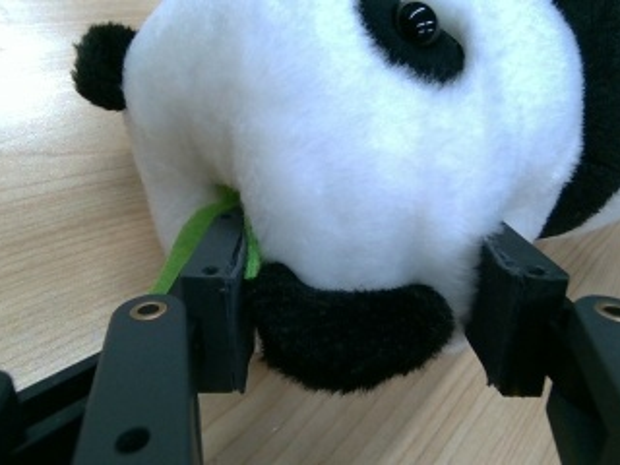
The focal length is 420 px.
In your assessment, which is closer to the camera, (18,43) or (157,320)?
(157,320)

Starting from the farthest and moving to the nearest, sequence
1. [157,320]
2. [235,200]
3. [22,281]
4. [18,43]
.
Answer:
[18,43] → [22,281] → [235,200] → [157,320]

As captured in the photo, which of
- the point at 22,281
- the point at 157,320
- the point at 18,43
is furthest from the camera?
the point at 18,43

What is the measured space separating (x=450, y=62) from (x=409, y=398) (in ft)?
0.36

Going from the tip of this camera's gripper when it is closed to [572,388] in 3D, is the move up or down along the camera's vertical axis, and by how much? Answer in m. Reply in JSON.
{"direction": "down", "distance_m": 0.023}

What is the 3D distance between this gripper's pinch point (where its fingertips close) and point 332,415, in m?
0.06

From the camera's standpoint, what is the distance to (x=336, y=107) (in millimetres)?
77

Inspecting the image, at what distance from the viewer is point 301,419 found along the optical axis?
0.420 feet

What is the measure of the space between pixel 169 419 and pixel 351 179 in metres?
0.05

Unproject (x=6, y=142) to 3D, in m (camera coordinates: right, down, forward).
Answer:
(-0.109, -0.032, 0.150)

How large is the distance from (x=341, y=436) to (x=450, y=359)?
5.6cm

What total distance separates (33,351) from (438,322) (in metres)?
0.11

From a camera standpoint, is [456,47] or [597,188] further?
[597,188]

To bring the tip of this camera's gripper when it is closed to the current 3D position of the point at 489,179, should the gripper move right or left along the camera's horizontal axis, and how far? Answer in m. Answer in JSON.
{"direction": "right", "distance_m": 0.026}

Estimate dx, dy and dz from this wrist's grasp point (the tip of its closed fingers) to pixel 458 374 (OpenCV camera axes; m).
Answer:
(0.046, 0.052, 0.046)

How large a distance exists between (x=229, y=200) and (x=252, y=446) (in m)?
0.07

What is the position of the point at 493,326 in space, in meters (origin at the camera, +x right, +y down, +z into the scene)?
(0.033, 0.017, 0.076)

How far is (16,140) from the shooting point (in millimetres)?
152

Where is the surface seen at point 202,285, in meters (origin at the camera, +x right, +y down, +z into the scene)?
(-0.018, 0.009, 0.072)

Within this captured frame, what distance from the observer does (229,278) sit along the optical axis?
0.07 meters

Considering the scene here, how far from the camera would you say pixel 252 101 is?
8.1 cm

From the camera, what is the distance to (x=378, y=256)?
2.98 inches

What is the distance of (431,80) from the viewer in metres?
0.08

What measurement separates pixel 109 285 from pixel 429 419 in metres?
0.11

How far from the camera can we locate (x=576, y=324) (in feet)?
0.22

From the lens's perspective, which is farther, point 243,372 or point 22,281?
point 22,281

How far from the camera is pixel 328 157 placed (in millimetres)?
79
